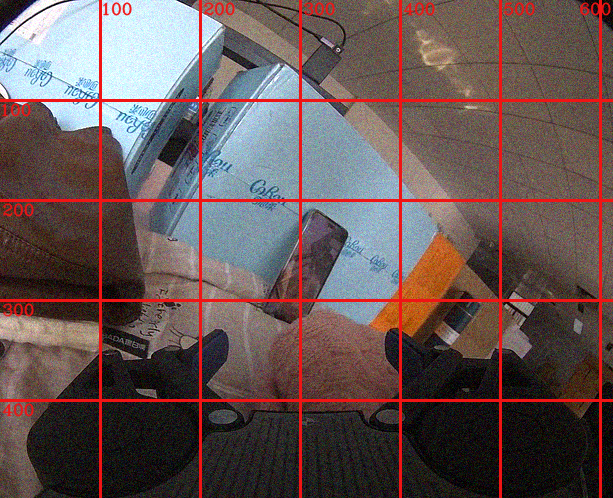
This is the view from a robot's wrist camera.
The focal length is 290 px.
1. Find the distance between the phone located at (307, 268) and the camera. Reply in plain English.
Along the camera's viewing axis, the phone located at (307, 268) is 0.39 meters out.
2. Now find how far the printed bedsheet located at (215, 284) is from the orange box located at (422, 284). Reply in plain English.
The estimated distance from the printed bedsheet located at (215, 284) to the orange box located at (422, 284) is 0.55 meters.
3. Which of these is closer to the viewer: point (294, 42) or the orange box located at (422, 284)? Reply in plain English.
From the camera's viewpoint, the closer of point (294, 42) and the orange box located at (422, 284) is the orange box located at (422, 284).
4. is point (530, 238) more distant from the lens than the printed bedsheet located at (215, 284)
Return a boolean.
true
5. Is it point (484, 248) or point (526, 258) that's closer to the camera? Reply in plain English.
For point (484, 248) versus point (526, 258), closer to the camera is point (526, 258).
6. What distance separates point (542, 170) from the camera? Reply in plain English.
The z-distance from the camera to point (542, 170) is 2.15 meters.
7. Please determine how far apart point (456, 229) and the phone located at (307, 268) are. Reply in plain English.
The actual distance between point (456, 229) and the phone located at (307, 268) is close to 6.18 meters.
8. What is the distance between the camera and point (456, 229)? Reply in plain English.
The camera sees point (456, 229) at a depth of 5.61 meters.
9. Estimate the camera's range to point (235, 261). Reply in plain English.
Point (235, 261) has a depth from the camera of 0.36 meters.
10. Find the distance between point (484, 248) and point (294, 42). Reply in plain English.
A straight line from point (484, 248) to point (294, 42) would be 5.79 meters long.
